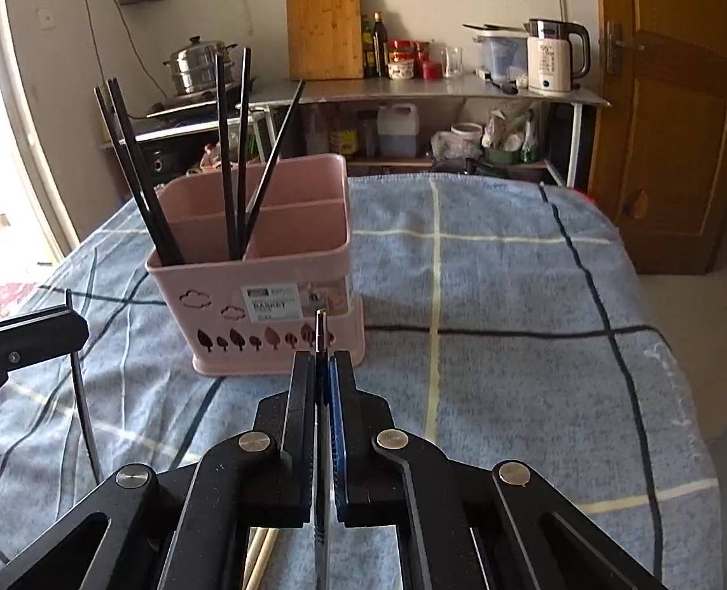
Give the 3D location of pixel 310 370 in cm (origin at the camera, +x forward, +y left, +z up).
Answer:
(11.0, 1.5, -2.2)

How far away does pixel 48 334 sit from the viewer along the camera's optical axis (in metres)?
0.120

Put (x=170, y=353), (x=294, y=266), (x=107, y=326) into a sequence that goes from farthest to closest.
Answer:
(x=107, y=326) → (x=170, y=353) → (x=294, y=266)

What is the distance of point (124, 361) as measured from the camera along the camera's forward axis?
310mm

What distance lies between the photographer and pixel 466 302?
347mm

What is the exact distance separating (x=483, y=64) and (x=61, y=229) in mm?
1750

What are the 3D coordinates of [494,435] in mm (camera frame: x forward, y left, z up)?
(242, -90, -95)

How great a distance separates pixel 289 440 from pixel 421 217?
42.5cm

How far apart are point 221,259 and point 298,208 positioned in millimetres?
74

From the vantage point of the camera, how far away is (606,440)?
222 mm

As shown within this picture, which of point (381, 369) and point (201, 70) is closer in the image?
point (381, 369)

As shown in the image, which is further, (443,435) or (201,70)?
(201,70)

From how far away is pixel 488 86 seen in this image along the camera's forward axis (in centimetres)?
110.2

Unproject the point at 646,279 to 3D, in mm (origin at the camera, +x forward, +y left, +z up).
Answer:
(1369, -1233, 39)

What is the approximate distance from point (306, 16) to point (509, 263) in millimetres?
1394

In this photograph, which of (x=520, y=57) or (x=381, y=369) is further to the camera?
(x=520, y=57)

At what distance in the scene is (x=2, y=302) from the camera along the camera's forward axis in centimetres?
154.4

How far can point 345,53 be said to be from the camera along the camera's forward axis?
1.294 metres

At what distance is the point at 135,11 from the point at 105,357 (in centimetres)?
173.8

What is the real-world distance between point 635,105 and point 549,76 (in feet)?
1.293

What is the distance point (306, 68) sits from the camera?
4.469 feet

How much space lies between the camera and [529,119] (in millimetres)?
1292

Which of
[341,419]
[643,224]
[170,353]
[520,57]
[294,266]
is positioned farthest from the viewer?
[643,224]
